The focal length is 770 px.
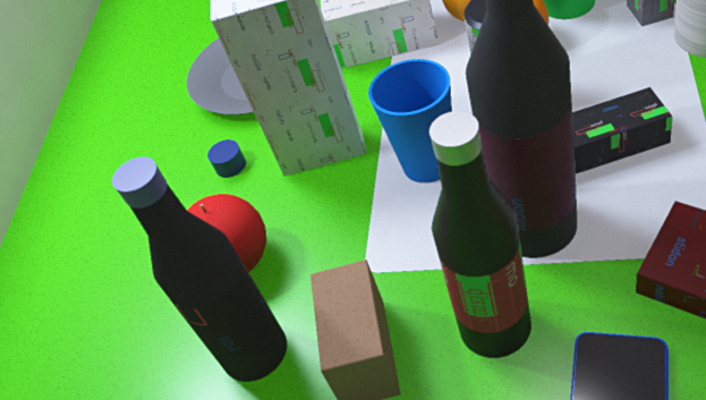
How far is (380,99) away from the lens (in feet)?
2.380

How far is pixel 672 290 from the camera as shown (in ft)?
1.932

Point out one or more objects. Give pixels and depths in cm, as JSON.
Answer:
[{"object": "box", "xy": [354, 335], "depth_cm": 58.6}, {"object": "cap", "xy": [227, 159], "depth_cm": 81.8}]

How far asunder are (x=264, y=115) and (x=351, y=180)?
0.110 meters

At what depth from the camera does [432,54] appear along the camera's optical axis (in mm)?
884

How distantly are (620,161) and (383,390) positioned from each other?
31.3cm

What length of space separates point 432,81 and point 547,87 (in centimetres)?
20.9

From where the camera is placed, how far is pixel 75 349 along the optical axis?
2.402ft

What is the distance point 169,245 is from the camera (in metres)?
0.542

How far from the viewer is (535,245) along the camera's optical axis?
25.77 inches

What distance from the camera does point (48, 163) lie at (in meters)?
0.925

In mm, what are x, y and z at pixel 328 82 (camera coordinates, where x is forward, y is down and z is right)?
(731, -111, -23)

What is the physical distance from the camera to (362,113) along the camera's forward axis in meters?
0.848

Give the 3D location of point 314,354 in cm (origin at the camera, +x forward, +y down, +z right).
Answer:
(66.3, 13.1, -3.3)

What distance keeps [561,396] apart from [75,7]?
83.4cm
